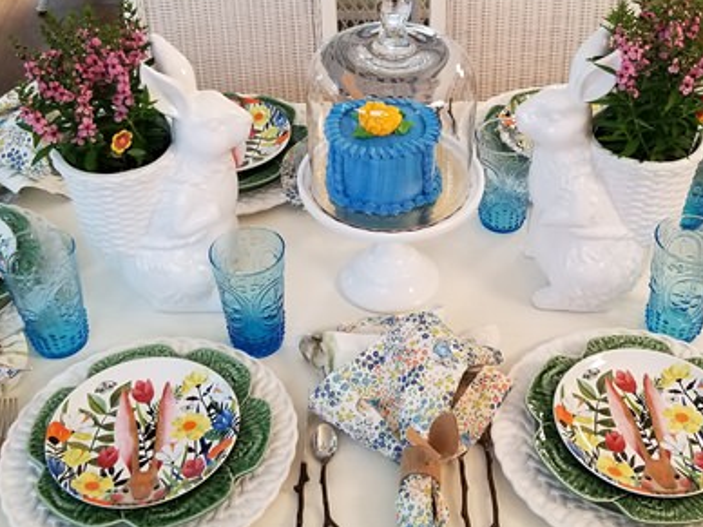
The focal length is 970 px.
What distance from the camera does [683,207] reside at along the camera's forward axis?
1.26 meters

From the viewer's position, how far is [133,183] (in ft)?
3.82

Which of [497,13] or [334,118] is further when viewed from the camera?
[497,13]

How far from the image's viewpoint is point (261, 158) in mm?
1457

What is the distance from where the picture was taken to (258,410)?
1.10 m

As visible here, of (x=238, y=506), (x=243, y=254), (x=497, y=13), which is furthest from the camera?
(x=497, y=13)

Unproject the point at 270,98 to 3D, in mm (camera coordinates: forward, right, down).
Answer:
(1601, -133, -272)

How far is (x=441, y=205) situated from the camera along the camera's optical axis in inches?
47.6

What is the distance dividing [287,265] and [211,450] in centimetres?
35

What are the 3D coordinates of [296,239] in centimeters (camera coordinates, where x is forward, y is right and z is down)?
(138, -8, -3)

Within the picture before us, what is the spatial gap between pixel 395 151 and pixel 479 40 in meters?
0.74

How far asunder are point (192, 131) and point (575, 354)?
0.53 metres

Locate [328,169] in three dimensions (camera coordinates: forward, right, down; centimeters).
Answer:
(120, -3, -12)

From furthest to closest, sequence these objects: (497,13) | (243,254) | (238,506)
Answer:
(497,13), (243,254), (238,506)

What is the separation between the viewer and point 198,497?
1.02m

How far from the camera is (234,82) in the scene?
184cm

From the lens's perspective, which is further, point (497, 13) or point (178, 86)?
point (497, 13)

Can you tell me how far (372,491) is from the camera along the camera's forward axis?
41.4 inches

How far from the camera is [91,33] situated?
3.61ft

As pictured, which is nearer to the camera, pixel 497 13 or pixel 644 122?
pixel 644 122

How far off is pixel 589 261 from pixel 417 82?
0.59 metres

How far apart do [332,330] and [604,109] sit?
43 centimetres

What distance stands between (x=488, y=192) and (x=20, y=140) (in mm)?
674
